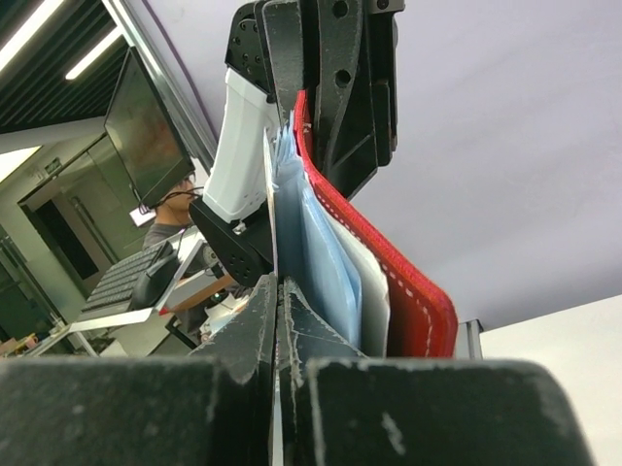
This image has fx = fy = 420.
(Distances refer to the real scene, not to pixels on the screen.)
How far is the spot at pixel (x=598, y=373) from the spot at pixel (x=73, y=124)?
roughly 5013 millimeters

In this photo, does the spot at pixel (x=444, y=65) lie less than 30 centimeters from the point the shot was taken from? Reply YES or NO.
NO

